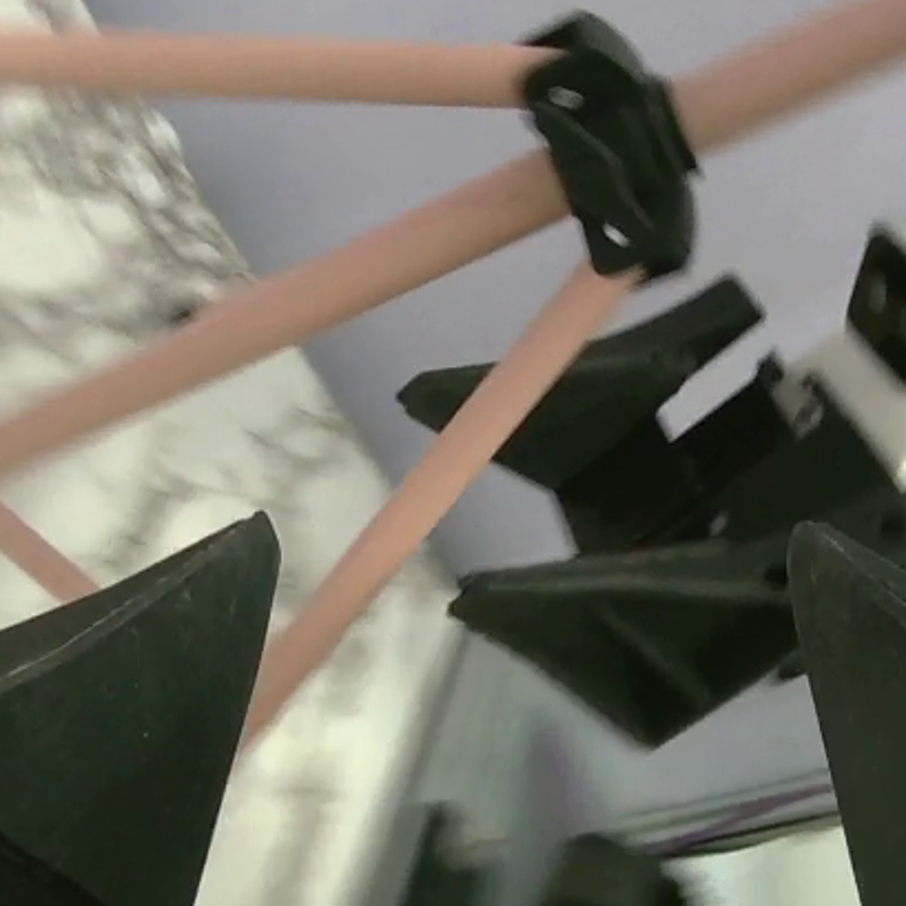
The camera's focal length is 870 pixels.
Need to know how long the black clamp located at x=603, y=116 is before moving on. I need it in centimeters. ~5.9 cm
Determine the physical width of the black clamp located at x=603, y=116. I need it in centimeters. ~2.9 cm
